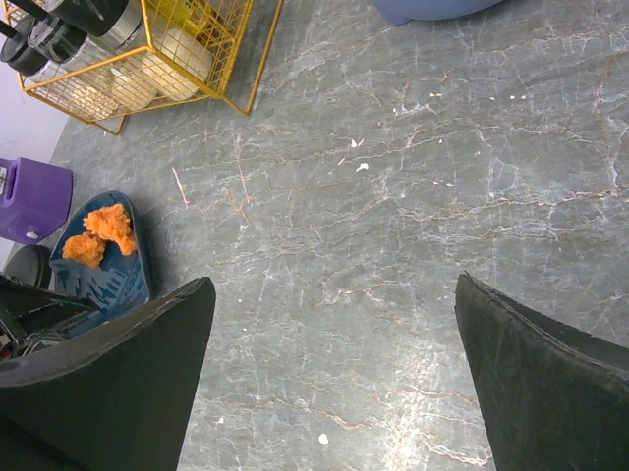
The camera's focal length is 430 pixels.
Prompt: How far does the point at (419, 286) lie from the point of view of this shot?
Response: 28.2 centimeters

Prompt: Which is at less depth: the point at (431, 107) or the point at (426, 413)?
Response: the point at (426, 413)

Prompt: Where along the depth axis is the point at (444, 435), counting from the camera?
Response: 24.5 centimeters

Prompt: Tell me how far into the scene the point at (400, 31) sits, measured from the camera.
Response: 35.9 centimeters

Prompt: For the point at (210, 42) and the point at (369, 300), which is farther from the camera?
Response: the point at (210, 42)

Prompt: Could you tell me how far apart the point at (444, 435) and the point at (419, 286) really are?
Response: 9.2 centimeters

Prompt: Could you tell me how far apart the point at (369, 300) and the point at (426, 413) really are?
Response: 8.3 centimeters

